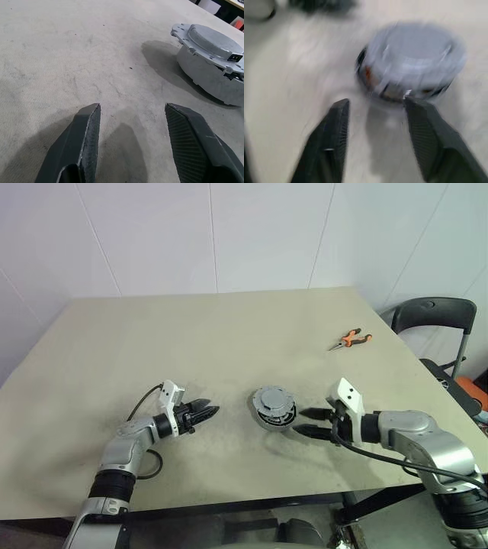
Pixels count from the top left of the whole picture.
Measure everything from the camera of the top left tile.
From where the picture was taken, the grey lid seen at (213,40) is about 18 centimetres away.
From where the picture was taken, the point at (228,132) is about 15 centimetres away.
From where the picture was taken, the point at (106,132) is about 10 centimetres away.
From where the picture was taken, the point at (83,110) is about 10 centimetres away.
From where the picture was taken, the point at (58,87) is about 11 centimetres away.
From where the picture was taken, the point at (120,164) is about 9 centimetres away.
